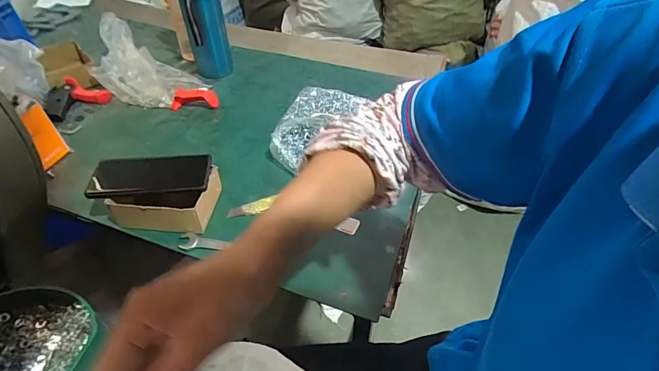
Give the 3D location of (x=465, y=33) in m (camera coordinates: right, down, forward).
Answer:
(0.549, -0.614, 1.522)

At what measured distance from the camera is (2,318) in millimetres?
364

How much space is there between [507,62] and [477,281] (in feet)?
4.698

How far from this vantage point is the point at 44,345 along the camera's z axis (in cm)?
35.5

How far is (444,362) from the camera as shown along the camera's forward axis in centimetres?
41.7

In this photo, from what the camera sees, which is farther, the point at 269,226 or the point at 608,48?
the point at 269,226

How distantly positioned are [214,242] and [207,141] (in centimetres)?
22.4

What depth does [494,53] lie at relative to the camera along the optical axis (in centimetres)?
27.3

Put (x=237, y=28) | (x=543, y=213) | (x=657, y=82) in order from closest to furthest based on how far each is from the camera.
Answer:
(x=657, y=82)
(x=543, y=213)
(x=237, y=28)

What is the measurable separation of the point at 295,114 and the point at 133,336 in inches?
21.88

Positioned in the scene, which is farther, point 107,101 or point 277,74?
point 277,74

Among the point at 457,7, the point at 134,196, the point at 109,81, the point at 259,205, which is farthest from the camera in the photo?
the point at 457,7

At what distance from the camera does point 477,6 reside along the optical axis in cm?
136.9

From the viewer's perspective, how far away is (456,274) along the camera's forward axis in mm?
1515

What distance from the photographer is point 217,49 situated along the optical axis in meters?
0.782

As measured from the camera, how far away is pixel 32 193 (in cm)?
45.7

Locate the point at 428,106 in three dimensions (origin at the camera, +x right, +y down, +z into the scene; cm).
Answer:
(8.3, -6.6, 31.9)

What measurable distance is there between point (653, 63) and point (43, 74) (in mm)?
799

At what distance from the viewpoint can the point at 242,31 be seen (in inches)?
38.87

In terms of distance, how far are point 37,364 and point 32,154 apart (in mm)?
234

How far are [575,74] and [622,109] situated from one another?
34mm

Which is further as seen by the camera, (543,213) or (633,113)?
(543,213)

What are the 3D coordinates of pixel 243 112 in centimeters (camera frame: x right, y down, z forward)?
(-16.8, -14.4, 74.9)
